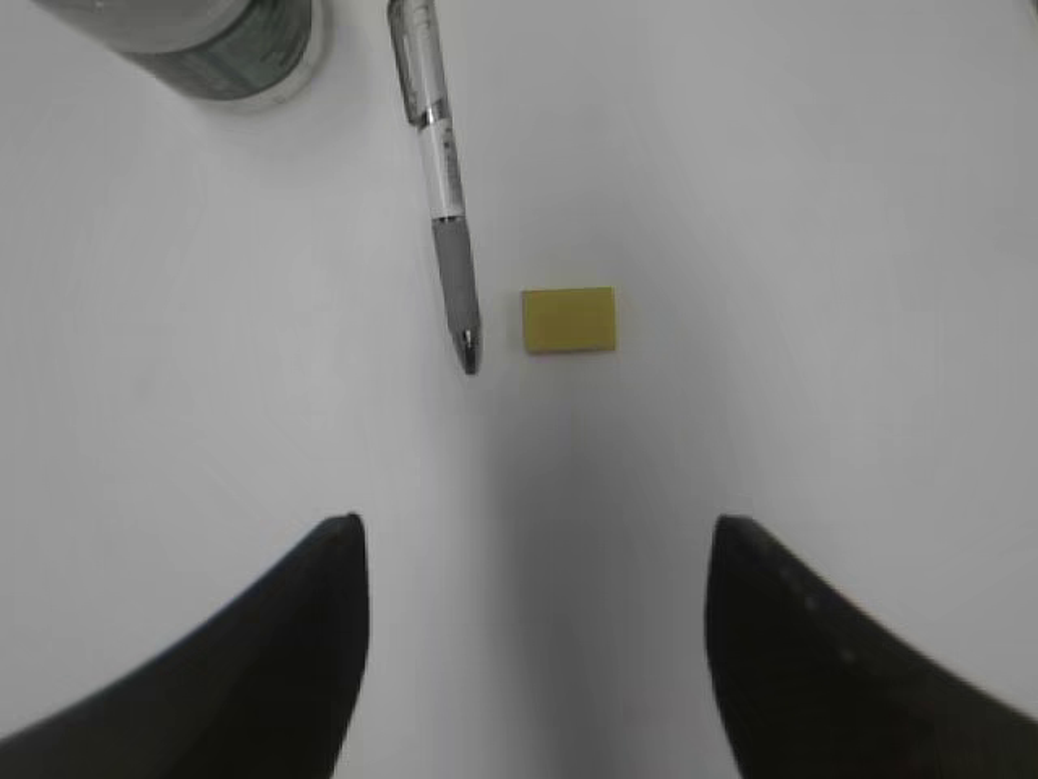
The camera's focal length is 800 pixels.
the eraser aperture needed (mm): 22
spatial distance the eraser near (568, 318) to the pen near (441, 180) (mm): 64
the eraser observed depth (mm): 274
